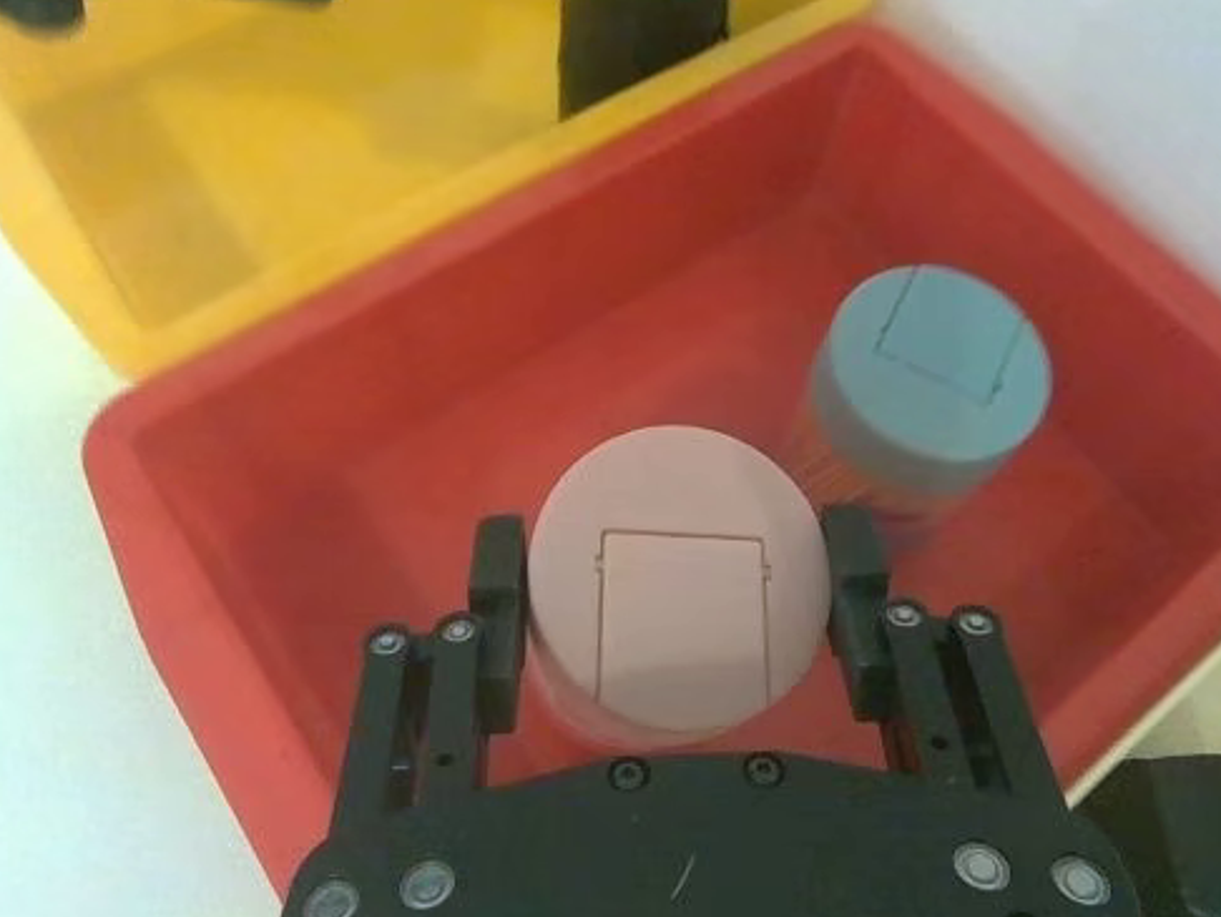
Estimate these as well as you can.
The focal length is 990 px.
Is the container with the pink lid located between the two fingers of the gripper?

Yes, it is.

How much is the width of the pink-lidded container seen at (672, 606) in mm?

49 mm

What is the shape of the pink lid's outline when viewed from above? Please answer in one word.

Circular

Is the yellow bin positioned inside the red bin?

No, it is not.

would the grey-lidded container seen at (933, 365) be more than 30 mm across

Yes

